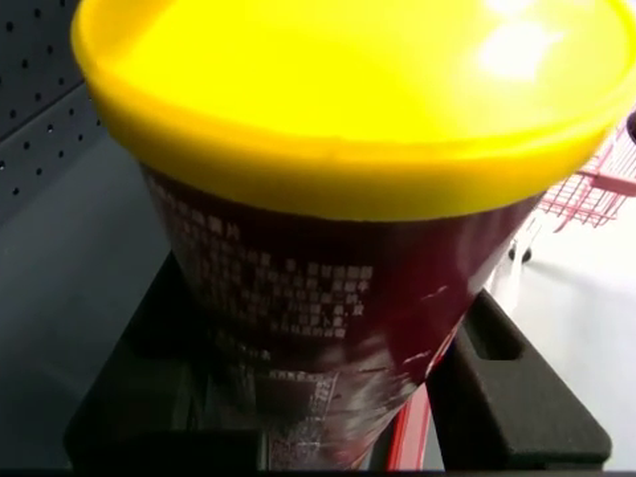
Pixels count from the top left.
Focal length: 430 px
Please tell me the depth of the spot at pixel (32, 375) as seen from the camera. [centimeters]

23.7 cm.

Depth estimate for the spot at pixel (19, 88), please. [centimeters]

28.4 cm.

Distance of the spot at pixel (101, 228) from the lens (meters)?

0.310 m.

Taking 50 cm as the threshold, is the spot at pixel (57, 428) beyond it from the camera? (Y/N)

N.

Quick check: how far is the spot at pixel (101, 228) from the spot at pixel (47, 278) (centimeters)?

5.3 cm.

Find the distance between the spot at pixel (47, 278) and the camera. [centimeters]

27.6 cm.

